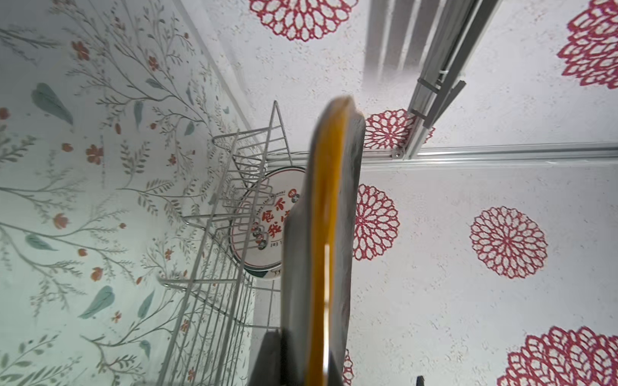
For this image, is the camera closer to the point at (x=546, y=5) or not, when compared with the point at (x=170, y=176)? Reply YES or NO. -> NO
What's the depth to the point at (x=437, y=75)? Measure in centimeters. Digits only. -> 35.8
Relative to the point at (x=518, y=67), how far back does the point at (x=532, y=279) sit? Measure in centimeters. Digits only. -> 16.3
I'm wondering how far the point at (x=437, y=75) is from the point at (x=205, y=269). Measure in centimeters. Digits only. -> 42.7
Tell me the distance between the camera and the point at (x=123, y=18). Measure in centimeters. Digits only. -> 25.5
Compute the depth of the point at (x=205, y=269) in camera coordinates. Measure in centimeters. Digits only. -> 39.4
